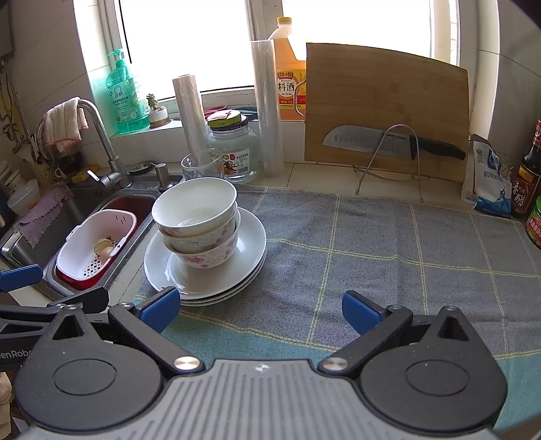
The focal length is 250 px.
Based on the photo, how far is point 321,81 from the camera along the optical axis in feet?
1.366

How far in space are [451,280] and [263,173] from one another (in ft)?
1.468

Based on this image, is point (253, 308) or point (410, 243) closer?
point (253, 308)

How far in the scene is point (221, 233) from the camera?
0.977 feet

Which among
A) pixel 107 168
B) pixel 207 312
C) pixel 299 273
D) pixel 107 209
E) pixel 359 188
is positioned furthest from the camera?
pixel 107 168

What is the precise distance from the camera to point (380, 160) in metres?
0.437

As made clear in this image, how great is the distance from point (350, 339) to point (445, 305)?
15.4 centimetres

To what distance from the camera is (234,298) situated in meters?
0.326

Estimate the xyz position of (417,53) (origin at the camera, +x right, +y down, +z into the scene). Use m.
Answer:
(0.417, -0.477, 0.446)

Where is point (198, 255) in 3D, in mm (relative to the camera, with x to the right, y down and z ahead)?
(-78, 29, 301)

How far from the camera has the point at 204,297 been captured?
28.6 centimetres

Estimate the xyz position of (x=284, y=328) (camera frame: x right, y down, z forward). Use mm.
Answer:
(28, 117, 289)

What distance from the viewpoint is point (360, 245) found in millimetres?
377

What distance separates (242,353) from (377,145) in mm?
422

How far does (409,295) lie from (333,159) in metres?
0.294

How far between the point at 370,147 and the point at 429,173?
0.139 metres

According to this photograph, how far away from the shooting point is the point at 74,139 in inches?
18.24

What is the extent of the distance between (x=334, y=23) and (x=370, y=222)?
1.686ft

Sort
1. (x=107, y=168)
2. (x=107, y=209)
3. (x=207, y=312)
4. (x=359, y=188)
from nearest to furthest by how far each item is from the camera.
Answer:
(x=207, y=312) → (x=359, y=188) → (x=107, y=209) → (x=107, y=168)

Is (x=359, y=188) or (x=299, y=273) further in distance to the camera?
(x=359, y=188)

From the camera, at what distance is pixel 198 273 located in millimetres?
340

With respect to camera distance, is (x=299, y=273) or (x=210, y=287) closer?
(x=210, y=287)

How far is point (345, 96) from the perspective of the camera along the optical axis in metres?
0.414
